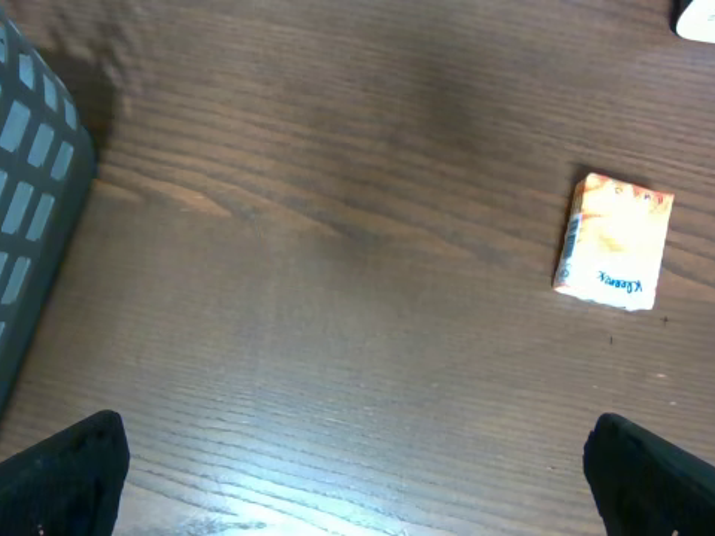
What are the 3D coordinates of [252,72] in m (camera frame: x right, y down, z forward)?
(-0.074, -0.138, 0.340)

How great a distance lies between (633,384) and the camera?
310mm

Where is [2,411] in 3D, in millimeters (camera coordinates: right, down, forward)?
(-227, 92, 304)

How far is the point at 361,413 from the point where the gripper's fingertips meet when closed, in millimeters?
219

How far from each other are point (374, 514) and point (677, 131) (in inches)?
12.92

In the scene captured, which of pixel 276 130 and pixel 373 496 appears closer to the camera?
pixel 373 496

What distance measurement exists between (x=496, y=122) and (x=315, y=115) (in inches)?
4.96

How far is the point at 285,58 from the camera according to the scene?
1.121 feet

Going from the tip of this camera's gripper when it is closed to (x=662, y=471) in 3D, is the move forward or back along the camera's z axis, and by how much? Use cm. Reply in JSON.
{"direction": "back", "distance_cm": 2.2}

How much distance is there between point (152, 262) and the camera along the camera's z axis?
0.319 meters

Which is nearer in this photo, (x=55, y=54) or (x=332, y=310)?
(x=332, y=310)

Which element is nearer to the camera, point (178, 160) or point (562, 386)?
point (562, 386)

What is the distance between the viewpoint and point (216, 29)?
1.131ft

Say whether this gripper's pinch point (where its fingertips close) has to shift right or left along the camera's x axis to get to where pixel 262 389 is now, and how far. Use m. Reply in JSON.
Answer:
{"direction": "left", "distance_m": 0.059}

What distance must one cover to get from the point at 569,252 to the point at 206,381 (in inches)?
9.57

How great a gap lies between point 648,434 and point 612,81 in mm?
332

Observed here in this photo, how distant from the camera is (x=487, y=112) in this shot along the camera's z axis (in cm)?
33.7

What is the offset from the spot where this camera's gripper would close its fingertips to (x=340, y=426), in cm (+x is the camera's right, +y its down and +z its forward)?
(-0.9, 6.6, 21.0)

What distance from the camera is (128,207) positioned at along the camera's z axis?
32.5cm

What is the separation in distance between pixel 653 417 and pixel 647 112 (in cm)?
20.8

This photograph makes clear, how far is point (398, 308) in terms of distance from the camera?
0.316 m

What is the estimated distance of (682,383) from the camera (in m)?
0.310

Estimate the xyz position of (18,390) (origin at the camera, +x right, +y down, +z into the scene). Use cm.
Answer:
(-21.8, 7.9, 30.7)

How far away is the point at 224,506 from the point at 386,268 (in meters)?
0.181

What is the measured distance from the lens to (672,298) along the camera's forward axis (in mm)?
318
